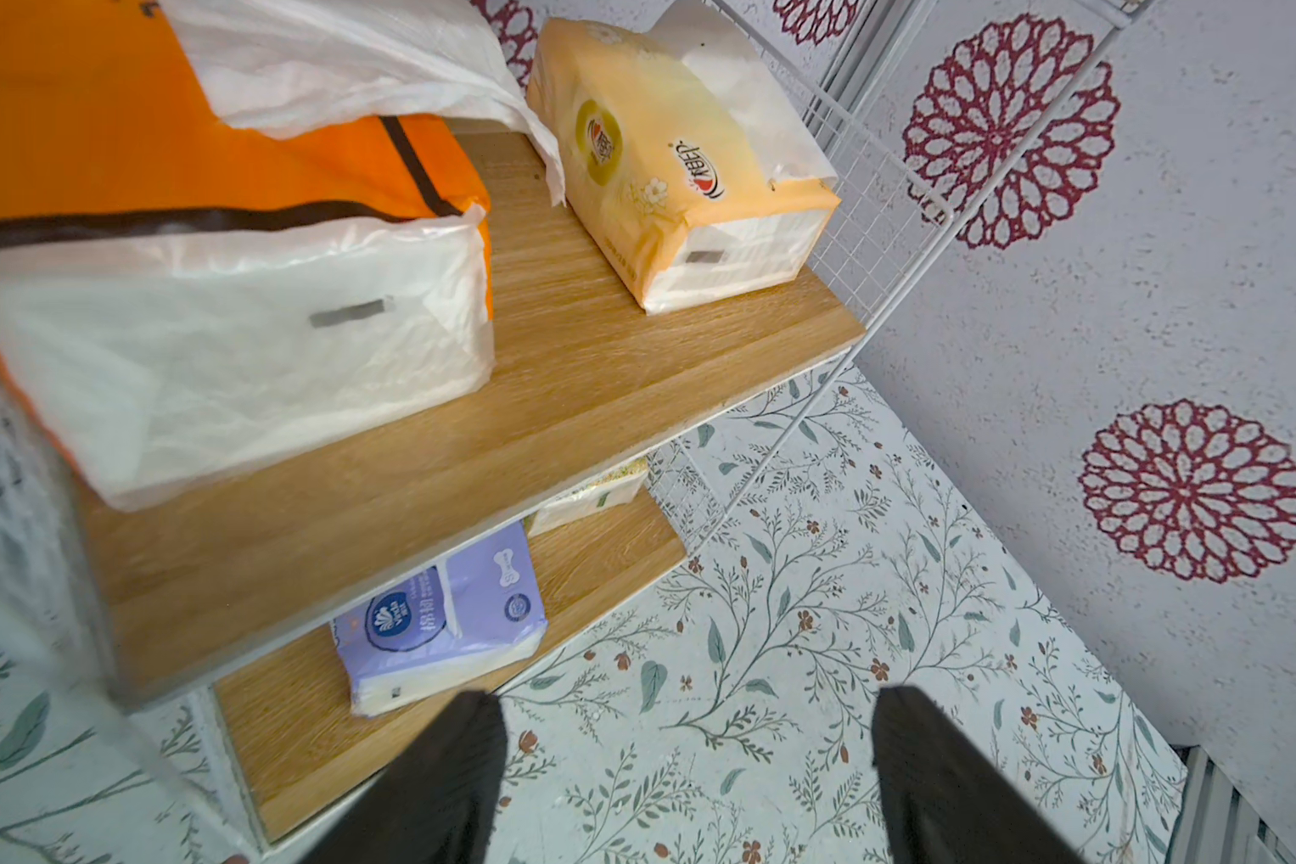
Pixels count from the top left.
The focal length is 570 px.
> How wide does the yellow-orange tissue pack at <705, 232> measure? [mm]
74 mm
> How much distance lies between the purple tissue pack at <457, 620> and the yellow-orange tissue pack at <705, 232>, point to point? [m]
0.238 m
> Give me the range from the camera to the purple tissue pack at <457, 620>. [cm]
31.0 cm
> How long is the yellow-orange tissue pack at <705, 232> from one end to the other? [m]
0.140 m
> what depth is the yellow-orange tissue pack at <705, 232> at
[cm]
21.5 cm
